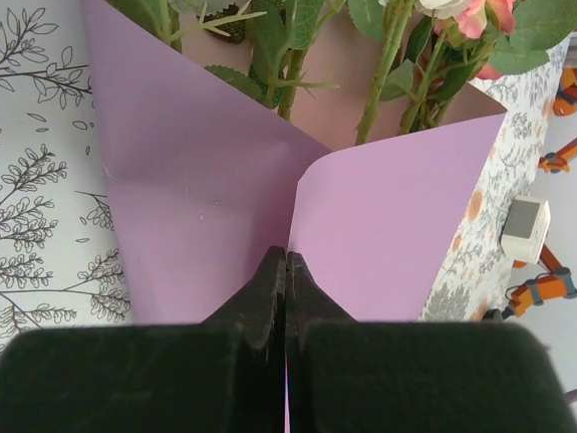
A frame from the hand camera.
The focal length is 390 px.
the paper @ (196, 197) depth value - 0.15 m
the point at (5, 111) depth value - 0.13 m
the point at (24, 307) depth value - 0.15 m
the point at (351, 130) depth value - 0.25 m
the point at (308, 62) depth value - 0.20 m
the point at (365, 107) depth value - 0.22 m
